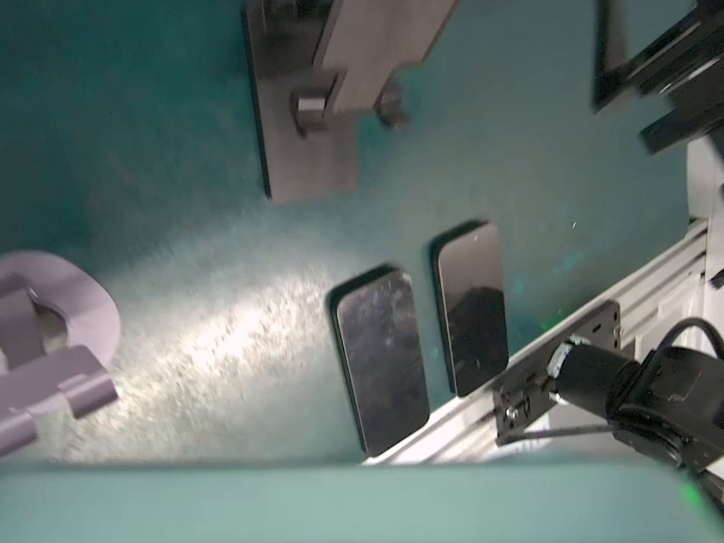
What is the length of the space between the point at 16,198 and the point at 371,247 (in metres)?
0.23

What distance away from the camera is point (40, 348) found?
173 millimetres

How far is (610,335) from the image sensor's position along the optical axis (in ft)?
1.76

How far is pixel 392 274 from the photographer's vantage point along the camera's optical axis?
13.38 inches

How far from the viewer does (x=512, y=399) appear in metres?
0.45

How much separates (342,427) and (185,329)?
0.513 ft

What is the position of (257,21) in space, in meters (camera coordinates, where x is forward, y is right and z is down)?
(0.248, -0.063, -0.138)

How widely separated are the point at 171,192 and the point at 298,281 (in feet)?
0.34

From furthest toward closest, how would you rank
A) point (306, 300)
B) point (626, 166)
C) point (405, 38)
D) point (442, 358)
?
point (626, 166)
point (442, 358)
point (306, 300)
point (405, 38)

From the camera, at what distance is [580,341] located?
49.3cm

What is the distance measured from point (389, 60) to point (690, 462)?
39.6 cm

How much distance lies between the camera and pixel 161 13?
8.83 inches

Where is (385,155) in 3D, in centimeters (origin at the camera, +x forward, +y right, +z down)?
(32.7, 1.5, -8.1)

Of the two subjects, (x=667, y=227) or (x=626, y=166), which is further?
(x=667, y=227)

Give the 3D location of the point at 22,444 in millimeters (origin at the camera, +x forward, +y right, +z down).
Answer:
(168, -154, 73)

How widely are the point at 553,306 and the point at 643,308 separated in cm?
18.2

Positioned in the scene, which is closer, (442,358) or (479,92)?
(479,92)

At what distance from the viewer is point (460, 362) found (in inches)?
15.85

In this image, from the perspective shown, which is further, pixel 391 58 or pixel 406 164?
pixel 406 164

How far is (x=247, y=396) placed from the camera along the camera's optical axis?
0.29m

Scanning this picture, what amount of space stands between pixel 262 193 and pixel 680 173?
54.3 cm

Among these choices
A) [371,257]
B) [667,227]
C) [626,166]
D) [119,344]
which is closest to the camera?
[119,344]

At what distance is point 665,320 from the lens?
625 mm
